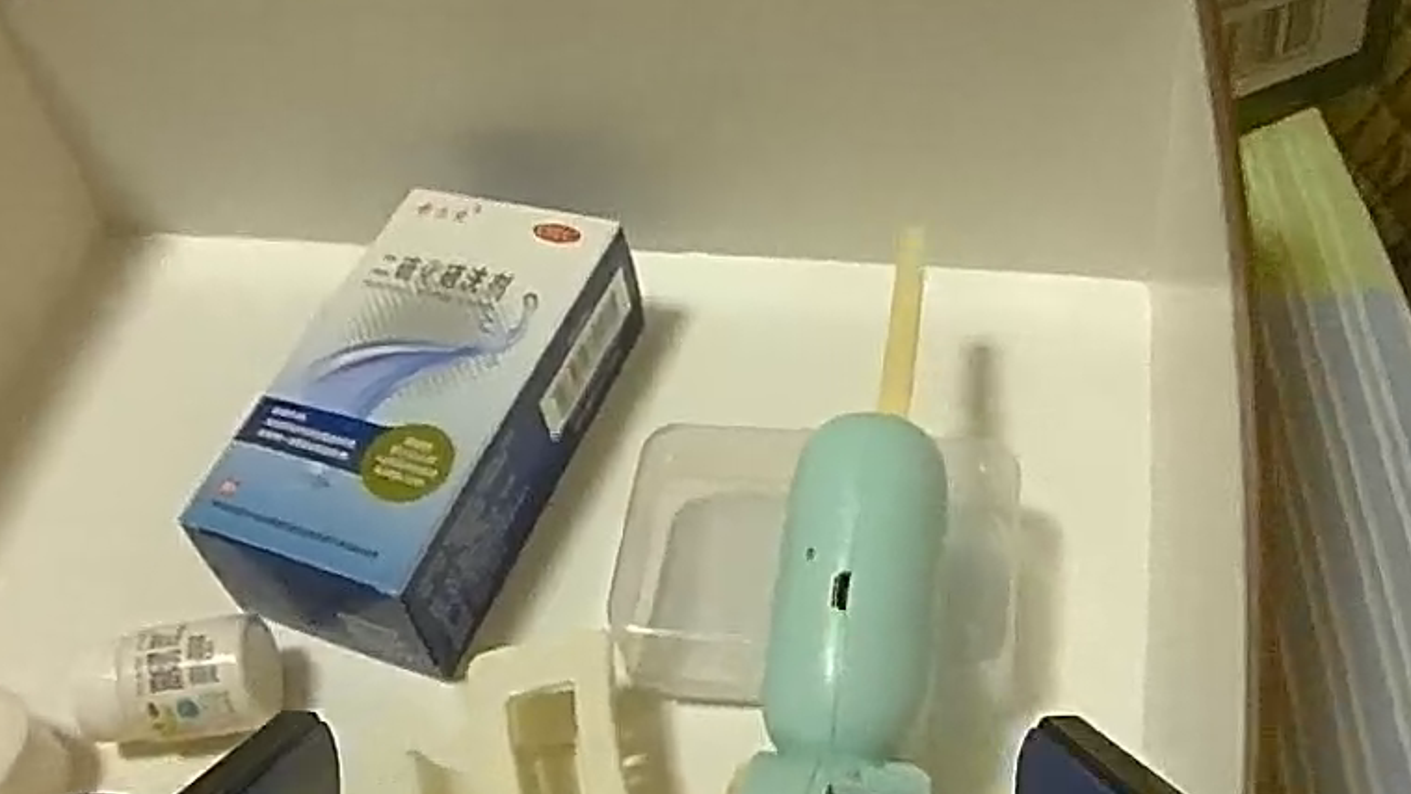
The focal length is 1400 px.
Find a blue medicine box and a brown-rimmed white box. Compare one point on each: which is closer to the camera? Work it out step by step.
Blue medicine box: at (434, 432), depth ≈ 31.5 cm
Brown-rimmed white box: at (1224, 311), depth ≈ 22.3 cm
Depths: 22.3 < 31.5
Closer to the camera: brown-rimmed white box
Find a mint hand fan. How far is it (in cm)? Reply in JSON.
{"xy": [852, 664], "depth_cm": 24.0}
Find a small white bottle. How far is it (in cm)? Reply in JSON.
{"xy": [177, 677], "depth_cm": 29.9}
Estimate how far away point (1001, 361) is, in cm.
35.7
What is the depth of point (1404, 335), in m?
0.344
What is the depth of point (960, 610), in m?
0.311
